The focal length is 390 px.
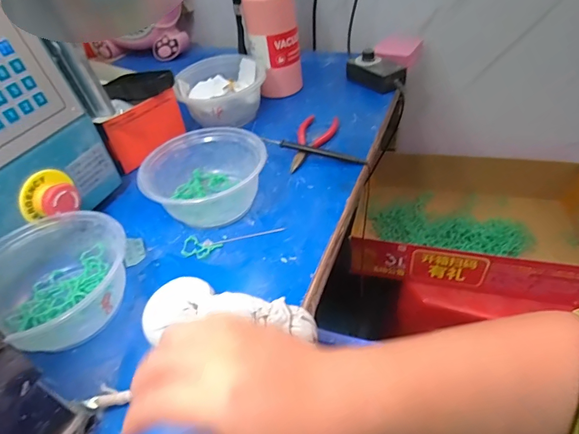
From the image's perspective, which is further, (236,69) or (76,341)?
(236,69)

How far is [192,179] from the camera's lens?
18.43 inches

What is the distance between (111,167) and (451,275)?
538 millimetres

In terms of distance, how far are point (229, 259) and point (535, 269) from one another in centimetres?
47.9

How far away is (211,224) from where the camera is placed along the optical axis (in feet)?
1.378

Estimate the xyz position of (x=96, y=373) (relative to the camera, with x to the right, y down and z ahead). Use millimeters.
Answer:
(-157, 127, 313)

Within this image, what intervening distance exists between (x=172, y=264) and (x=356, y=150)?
263mm

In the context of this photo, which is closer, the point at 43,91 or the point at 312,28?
the point at 43,91

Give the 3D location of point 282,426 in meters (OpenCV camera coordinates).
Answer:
(-0.003, 0.099, 0.182)

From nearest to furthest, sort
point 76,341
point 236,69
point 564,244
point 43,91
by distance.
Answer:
point 76,341 → point 43,91 → point 236,69 → point 564,244

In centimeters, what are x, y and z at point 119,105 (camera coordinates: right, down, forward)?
(-23.2, -15.2, 52.6)

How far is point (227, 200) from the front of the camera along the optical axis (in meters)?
0.428

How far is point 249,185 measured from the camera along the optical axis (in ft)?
1.451

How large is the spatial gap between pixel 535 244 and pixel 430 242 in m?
0.196

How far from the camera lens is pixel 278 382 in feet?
0.633

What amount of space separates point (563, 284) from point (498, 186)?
10.74 inches

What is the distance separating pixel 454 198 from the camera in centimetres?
82.7

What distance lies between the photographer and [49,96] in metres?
0.376

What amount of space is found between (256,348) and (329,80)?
0.567 m

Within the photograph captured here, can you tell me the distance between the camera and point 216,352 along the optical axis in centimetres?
20.0

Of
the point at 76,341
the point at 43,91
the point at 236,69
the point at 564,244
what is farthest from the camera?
the point at 564,244

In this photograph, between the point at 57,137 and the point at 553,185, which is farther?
the point at 553,185

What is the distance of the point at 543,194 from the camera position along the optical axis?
744mm
